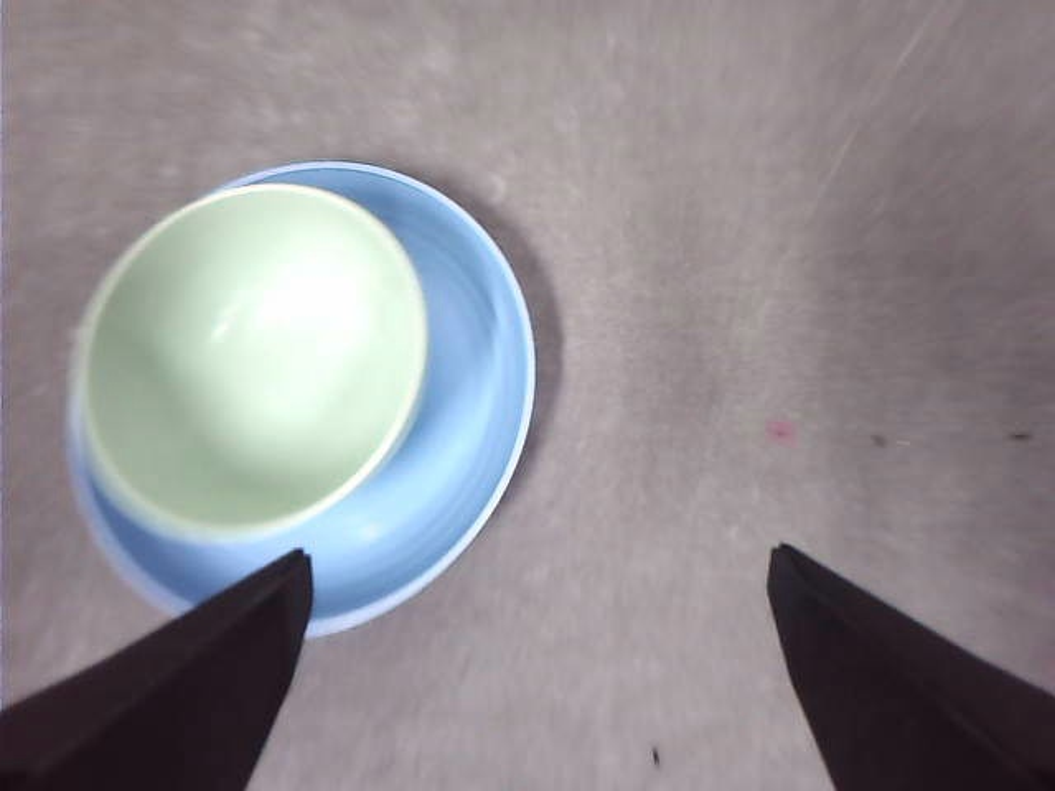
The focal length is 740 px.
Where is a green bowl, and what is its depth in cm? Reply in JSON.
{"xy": [251, 353], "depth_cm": 34.3}
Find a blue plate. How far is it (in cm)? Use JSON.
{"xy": [401, 528], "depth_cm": 31.2}
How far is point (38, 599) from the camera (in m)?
0.330
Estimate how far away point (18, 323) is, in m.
0.366
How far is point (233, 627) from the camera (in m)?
0.096
